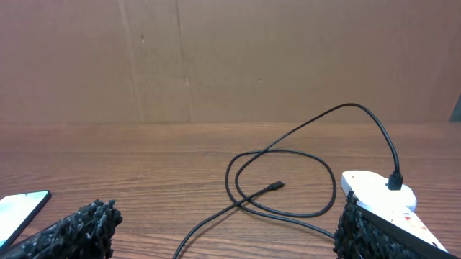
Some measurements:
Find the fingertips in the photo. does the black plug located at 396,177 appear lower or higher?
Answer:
Higher
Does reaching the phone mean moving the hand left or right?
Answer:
Left
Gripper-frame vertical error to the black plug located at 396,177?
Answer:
9.9cm down
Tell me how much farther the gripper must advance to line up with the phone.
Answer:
Around 20.9cm
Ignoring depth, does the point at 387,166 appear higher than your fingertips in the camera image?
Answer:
Yes
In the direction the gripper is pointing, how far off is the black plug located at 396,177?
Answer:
Around 16.0cm
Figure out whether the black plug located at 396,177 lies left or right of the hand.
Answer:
Right
